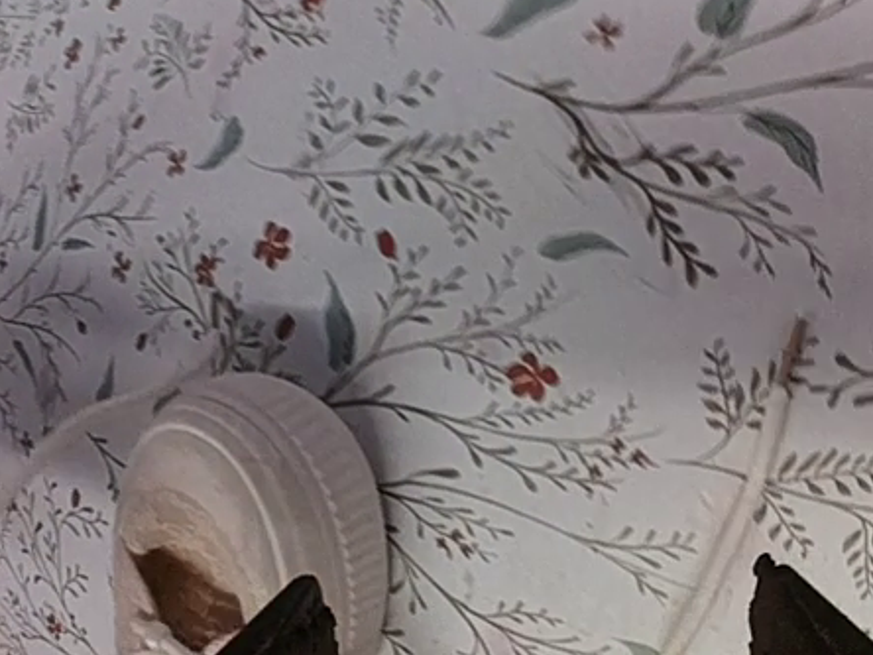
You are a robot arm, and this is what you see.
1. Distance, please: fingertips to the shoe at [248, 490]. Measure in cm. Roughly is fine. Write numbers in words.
Ten centimetres
